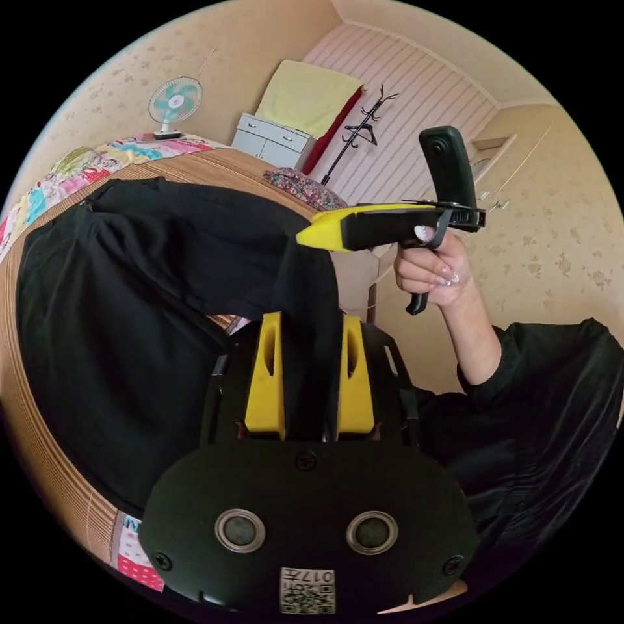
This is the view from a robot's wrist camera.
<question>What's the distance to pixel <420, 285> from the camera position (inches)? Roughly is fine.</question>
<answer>7 in</answer>
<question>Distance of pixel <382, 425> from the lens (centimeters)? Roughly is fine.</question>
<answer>6 cm</answer>
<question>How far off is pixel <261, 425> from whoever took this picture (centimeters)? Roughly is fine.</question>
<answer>6 cm</answer>
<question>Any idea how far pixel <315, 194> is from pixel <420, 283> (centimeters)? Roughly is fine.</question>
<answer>83 cm</answer>
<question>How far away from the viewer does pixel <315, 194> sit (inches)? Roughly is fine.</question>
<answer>30 in</answer>
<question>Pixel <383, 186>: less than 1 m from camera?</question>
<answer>No</answer>
